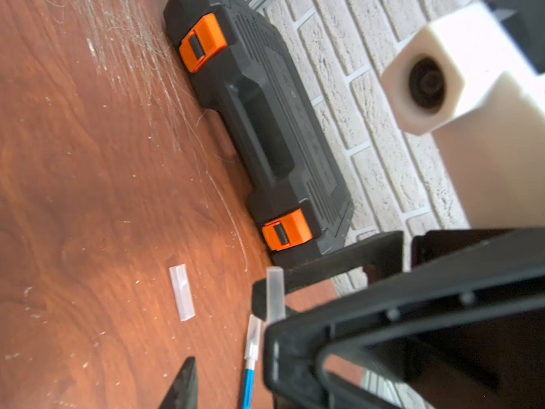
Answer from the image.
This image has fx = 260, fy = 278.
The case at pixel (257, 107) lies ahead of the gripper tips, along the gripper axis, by 10.6 inches.
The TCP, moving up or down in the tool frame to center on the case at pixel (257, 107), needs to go 2.1 inches up.
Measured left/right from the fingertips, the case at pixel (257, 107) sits 1.0 inches to the right.
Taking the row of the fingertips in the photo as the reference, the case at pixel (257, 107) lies above it.
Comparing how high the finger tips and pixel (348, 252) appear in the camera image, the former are lower.
